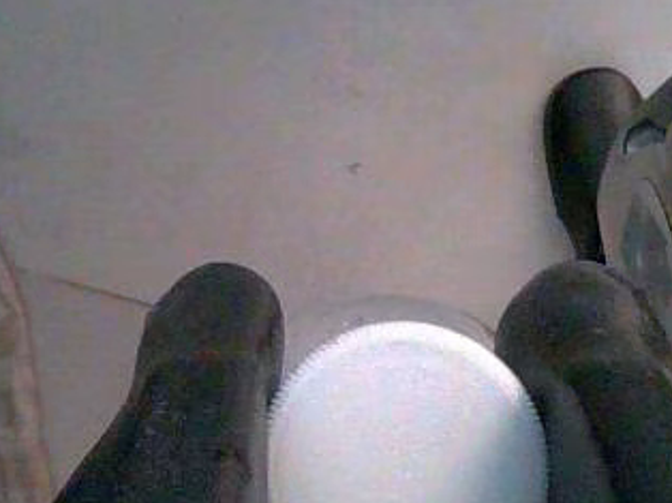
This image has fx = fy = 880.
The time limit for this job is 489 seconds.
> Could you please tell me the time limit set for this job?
The time limit for this job is 489 seconds.
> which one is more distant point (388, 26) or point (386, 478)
Point (388, 26)
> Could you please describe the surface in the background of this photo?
It is a plain, pale greyish surface with a few small marks on it.
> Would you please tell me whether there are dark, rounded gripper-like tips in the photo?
Yes, there are.
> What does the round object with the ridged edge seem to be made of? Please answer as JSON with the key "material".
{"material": "plastic"}
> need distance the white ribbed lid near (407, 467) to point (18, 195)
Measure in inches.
25 inches
